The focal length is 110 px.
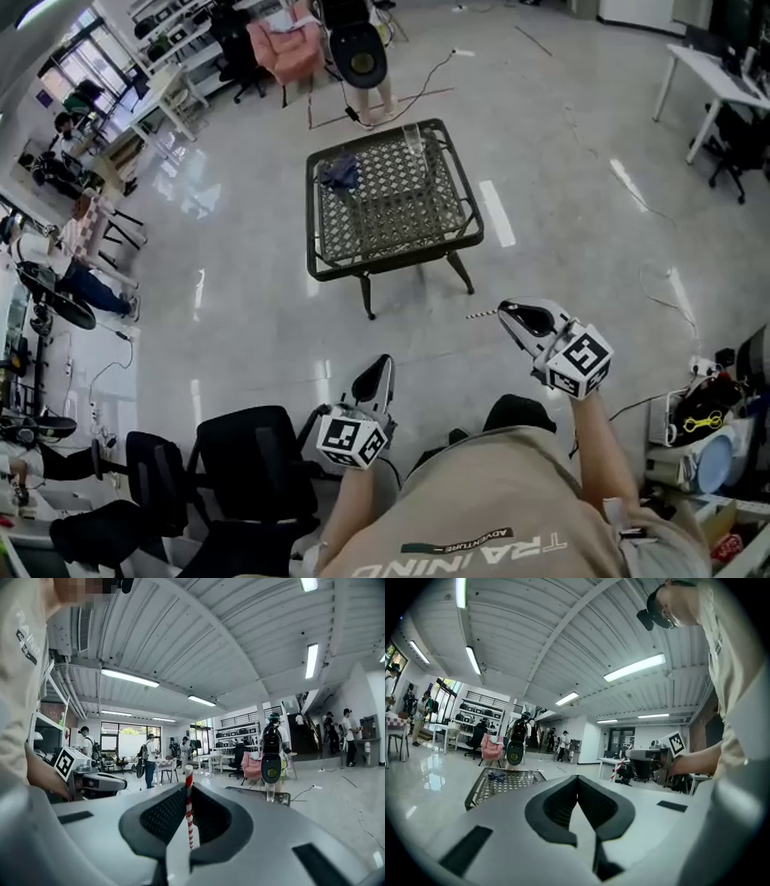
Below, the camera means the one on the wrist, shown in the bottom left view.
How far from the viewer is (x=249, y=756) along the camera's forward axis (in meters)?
3.00

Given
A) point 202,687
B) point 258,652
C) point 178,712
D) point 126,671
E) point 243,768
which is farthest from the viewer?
point 178,712

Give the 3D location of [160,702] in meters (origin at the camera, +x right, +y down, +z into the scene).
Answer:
(-1.249, -1.138, 4.018)

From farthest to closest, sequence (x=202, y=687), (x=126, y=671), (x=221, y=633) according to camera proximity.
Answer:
(x=202, y=687), (x=126, y=671), (x=221, y=633)

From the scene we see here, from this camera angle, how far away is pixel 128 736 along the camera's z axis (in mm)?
5245

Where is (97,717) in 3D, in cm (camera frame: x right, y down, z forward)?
(-472.3, -74.2, 432.3)

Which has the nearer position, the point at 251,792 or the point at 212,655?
the point at 251,792

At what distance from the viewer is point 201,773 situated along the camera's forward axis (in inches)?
170.39

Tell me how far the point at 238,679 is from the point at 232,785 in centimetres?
297.5

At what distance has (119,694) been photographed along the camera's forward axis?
304.7 cm

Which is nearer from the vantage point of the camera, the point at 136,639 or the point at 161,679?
the point at 136,639

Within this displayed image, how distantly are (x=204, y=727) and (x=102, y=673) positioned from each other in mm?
5066

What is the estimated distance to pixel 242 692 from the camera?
351.9 centimetres

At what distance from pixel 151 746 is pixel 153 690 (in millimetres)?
1711

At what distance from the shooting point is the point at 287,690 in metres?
3.02

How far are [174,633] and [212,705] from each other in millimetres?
2622

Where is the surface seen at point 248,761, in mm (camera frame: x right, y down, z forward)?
(1630, 860, 2897)

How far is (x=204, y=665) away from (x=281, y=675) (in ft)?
7.45

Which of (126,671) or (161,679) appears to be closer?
(126,671)

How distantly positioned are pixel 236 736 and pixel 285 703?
755.4cm

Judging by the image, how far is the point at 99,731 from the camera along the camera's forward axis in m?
4.38

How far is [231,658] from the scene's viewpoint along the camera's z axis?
6.439 feet

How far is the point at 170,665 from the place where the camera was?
6.993 ft
